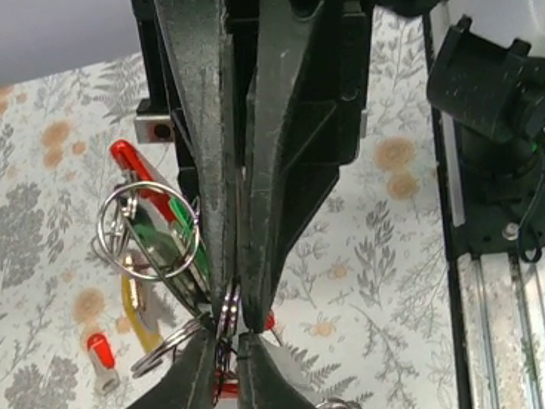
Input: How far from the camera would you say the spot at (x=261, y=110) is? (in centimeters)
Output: 14.0 centimeters
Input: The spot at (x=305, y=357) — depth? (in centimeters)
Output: 50.3 centimeters
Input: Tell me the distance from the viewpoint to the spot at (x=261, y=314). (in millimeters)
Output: 134 millimeters
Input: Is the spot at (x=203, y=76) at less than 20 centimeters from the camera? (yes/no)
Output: yes
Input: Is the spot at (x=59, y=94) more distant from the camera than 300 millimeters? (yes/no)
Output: yes
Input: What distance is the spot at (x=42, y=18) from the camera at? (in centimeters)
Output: 82.7 centimeters
